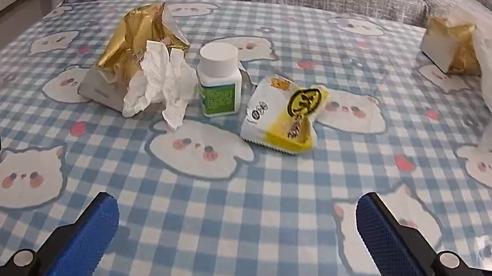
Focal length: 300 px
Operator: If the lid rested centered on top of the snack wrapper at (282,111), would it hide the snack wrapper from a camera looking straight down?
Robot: no
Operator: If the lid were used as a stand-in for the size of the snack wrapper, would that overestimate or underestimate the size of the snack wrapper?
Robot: underestimate
